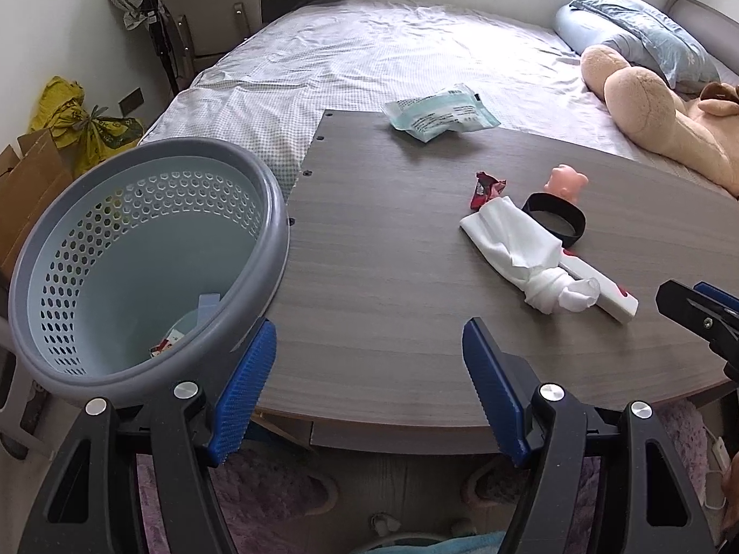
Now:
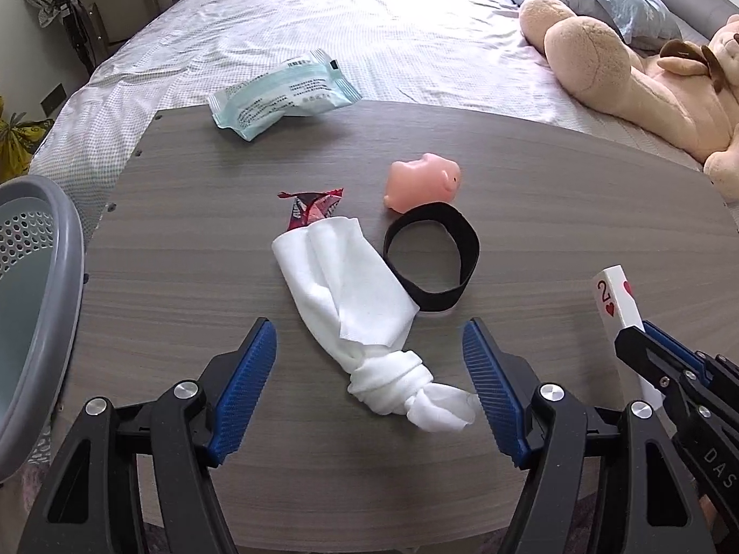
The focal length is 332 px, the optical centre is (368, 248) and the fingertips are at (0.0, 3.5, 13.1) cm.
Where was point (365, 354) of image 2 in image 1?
[530, 275]
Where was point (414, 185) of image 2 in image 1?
[563, 183]
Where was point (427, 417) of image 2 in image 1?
[570, 300]
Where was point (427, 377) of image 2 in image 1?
[569, 279]
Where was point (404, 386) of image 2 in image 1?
[556, 286]
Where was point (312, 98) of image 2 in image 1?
[470, 119]
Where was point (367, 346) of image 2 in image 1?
[531, 268]
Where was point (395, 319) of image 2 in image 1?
[546, 251]
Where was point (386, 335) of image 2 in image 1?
[541, 259]
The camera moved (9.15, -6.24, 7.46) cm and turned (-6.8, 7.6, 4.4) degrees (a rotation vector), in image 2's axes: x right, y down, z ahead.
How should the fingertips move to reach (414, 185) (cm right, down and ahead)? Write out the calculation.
In image 1: (563, 183)
Lens distortion: too large to triangulate
Estimated depth: about 18.4 cm
Right of the camera = (x - centre x) * depth / focal length = (414 - 368) * 18.4 / 332 = 2.5 cm
Down from the camera = (y - centre y) * depth / focal length = (185 - 248) * 18.4 / 332 = -3.5 cm
From the fingertips = (right, down, depth) - fingertips = (2.5, -3.5, 18.4) - (0.0, 3.5, 13.1) = (2.5, -7.0, 5.3) cm
If I closed now, would that point be between the fingertips? no
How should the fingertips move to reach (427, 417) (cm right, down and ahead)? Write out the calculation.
In image 1: (570, 300)
Lens distortion: large, but it mostly cancels out here
With the camera's turn undone = (570, 300) rotated by (6.8, -7.6, -4.4) degrees = (514, 245)
Disparity in y = 245 - 417 = -172 px
Pixels from centre = 245 - 248 = -3 px
Depth = (focal length * move down - pixels from centre * move ahead) / disparity = (332 * (-6.24) - (-3) * 7.46) / (-172) = (-2071.68 - (-22.38)) / (-172) = -2049.3 / (-172) = 11.9 cm
Right of the camera: about 2.4 cm
Down from the camera: about 6.8 cm
From the fingertips = (right, down, depth) - fingertips = (2.4, 6.8, 11.9) - (0.0, 3.5, 13.1) = (2.4, 3.3, -1.2) cm
If I closed now, would that point be between the fingertips? no
